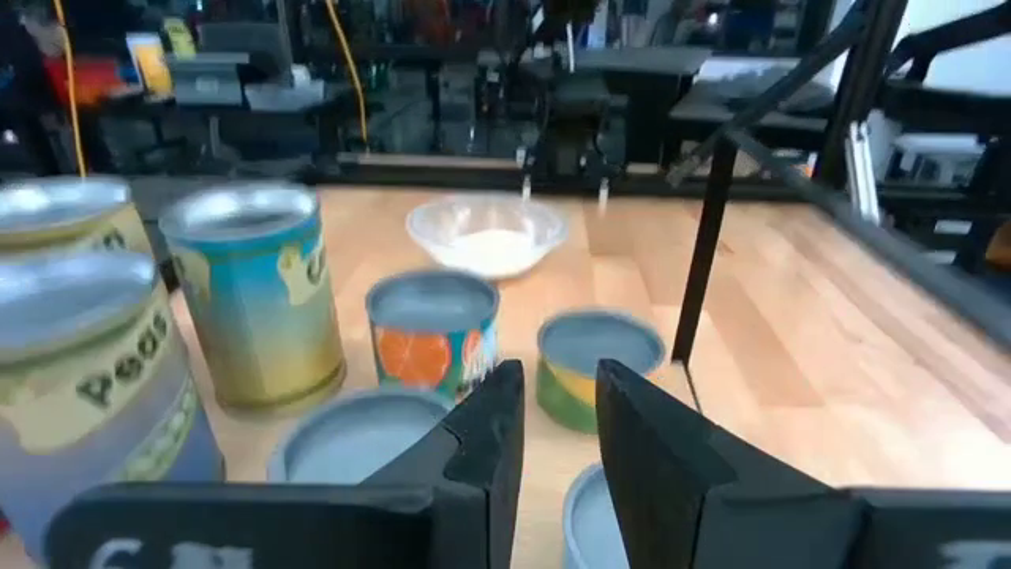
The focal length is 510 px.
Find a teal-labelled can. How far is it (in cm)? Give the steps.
Position in the image: (433, 307)
Endpoints: (372, 335), (496, 335)
Apparent span = 496 - 372 = 124 px
Actual span: about 6.1 cm
Depth = focal length * actual span / apparent span = 510 * 6.1 / 124 = 25.1 cm
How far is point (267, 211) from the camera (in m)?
0.254
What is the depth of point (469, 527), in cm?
4.7
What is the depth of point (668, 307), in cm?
46.0
